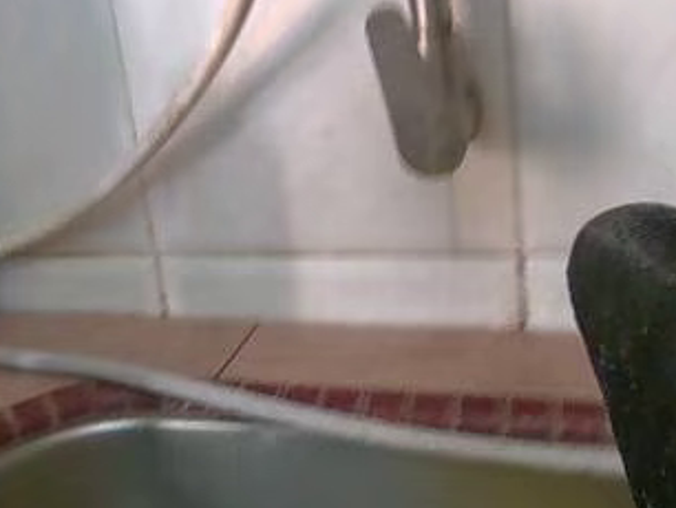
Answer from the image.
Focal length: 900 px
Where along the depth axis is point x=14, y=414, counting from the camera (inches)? Maybe 15.8 inches.
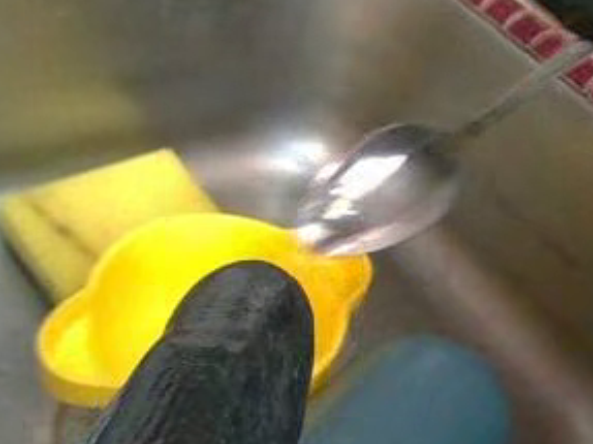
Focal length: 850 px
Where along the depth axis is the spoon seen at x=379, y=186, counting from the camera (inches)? Maybe 13.3 inches.
